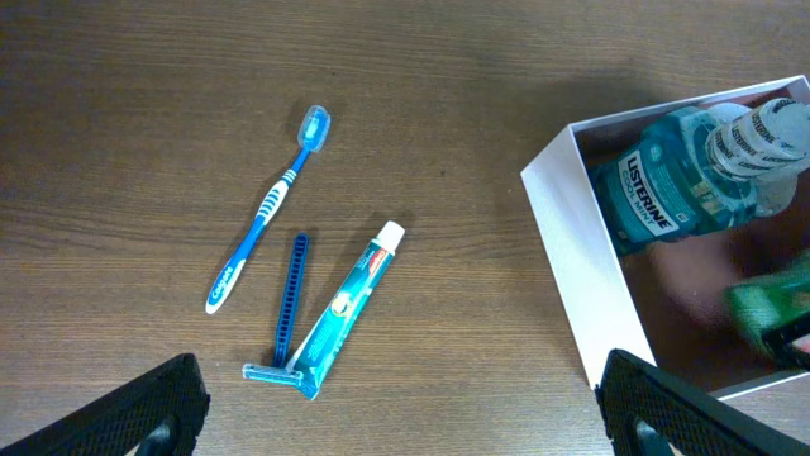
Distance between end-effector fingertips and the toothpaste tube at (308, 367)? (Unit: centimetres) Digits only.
23.0
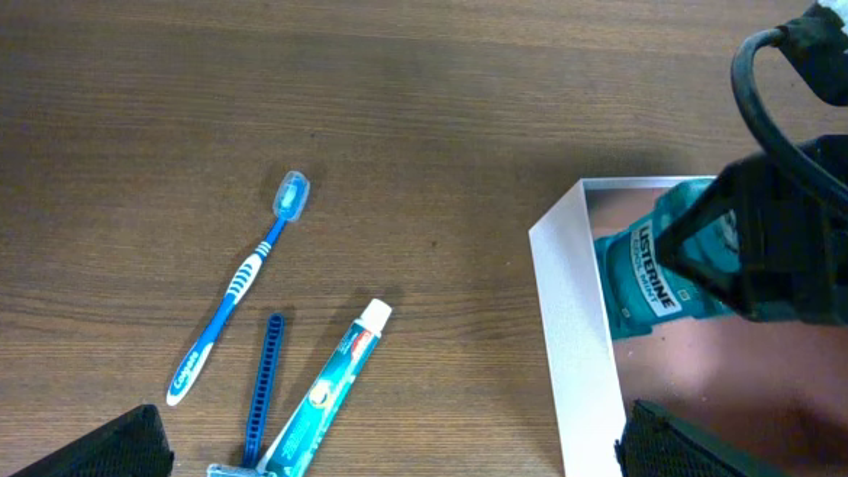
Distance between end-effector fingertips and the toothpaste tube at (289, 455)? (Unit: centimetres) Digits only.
24.1
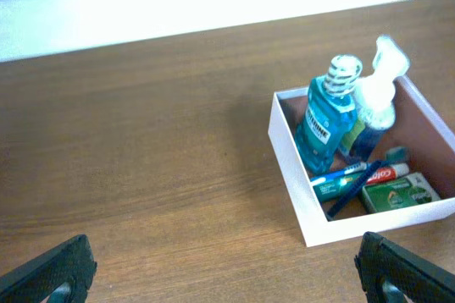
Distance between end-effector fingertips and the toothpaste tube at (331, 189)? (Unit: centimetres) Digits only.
32.3
